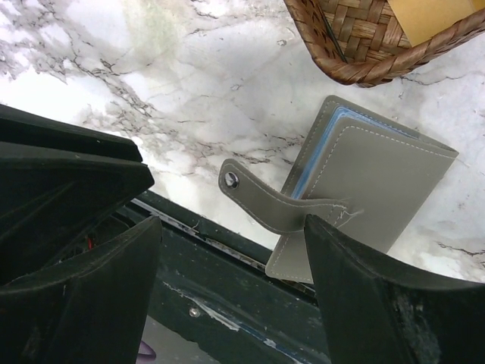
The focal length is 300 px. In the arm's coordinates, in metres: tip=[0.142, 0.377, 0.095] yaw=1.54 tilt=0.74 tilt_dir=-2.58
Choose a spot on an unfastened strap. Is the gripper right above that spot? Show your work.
Unfastened strap: pixel (280, 212)
Spot straight below the gripper: (287, 183)
Offset right in the picture: about 0.022 m (measured in the arm's xy plane; from this camera angle, the point appears left of the landing spot)
Offset up in the picture: about 0.006 m (measured in the arm's xy plane; from this camera angle, the point appears below the landing spot)
Picture right, in the arm's axes = (cos(yaw), sin(yaw)) = (cos(1.54), sin(1.54)) = (0.031, 1.000)
Picture up, in the arm's axes = (-sin(yaw), cos(yaw)) = (-1.000, 0.031)
Move = offset right * picture right + offset up * picture up = 0.022 * (0.031, 1.000) + 0.006 * (-1.000, 0.031) = (-0.005, 0.022) m
Goal = tip + move = (0.142, 0.377) + (-0.005, 0.022) = (0.137, 0.399) m
Length of the move = sqrt((-0.005)^2 + 0.022^2) = 0.023 m
Lined up (within 0.02 m)? 0.023 >= 0.02, so no
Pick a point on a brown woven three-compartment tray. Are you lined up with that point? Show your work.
Brown woven three-compartment tray: pixel (358, 43)
Spot straight below the gripper: (287, 183)
Offset right in the picture: about 0.042 m
Offset up in the picture: about 0.089 m
Picture right, in the arm's axes = (cos(yaw), sin(yaw)) = (cos(1.54), sin(1.54)) = (0.031, 1.000)
Picture up, in the arm's axes = (-sin(yaw), cos(yaw)) = (-1.000, 0.031)
Move = offset right * picture right + offset up * picture up = 0.042 * (0.031, 1.000) + 0.089 * (-1.000, 0.031) = (-0.088, 0.045) m
Goal = tip + move = (0.142, 0.377) + (-0.088, 0.045) = (0.054, 0.422) m
Length of the move = sqrt((-0.088)^2 + 0.045^2) = 0.099 m
Lined up (within 0.02 m)? 0.099 >= 0.02, so no
